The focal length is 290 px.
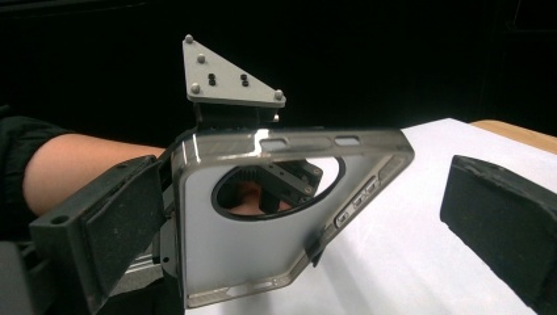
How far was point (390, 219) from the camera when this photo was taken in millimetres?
313

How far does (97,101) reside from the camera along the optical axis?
2.909 feet

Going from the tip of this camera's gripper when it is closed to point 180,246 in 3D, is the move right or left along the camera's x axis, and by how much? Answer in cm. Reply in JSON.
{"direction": "left", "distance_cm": 5.0}

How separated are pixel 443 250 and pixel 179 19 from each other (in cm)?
92.1

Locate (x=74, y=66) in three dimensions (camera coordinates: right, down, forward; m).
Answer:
(-0.594, -0.266, 0.828)

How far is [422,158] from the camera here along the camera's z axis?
0.430m

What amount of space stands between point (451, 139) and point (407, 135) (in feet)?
0.223

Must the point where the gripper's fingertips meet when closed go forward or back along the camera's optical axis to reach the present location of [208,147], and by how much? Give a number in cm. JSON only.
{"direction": "back", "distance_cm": 3.6}

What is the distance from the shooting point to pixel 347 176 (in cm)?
11.9

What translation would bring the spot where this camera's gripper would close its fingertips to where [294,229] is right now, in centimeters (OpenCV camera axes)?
(0.0, 3.2, 3.9)

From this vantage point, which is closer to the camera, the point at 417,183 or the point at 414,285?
the point at 414,285

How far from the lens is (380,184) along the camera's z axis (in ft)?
0.395

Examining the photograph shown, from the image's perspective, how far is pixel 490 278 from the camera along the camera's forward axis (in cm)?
23.2

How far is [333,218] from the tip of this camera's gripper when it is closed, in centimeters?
5.2

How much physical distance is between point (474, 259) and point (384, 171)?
20.9 centimetres

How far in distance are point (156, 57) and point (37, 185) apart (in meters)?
0.729

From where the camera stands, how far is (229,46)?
3.314 feet

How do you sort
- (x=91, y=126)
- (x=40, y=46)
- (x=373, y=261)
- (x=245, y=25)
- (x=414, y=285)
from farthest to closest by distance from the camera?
(x=245, y=25) > (x=91, y=126) > (x=40, y=46) > (x=373, y=261) > (x=414, y=285)

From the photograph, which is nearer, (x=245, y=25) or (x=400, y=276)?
(x=400, y=276)

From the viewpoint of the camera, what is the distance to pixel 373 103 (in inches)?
51.66

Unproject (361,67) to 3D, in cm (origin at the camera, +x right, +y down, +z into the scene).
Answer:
(36.3, -38.6, 122.7)

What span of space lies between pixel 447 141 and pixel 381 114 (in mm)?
918

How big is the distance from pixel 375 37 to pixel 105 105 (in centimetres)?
105.7

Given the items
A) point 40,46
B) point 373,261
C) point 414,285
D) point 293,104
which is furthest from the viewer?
point 293,104

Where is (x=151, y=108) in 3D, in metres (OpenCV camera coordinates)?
(-0.417, -0.162, 0.943)

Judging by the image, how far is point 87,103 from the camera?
87.8 cm

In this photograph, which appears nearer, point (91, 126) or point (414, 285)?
point (414, 285)
